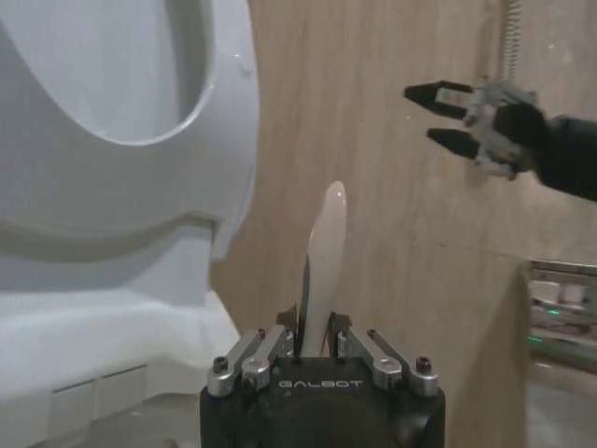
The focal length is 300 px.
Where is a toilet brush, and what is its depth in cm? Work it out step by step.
Location: (319, 270)
Edges: (305, 266), (339, 272)
Span in pixels = √((339 - 305)² + (272 - 266)²) = 35 px
True span ≈ 2.0 cm
Distance = focal length · true span / span in pixels = 300 · 2.0 / 35 = 17.1 cm
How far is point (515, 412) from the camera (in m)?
0.480
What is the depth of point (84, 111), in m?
0.285
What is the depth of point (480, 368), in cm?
50.6
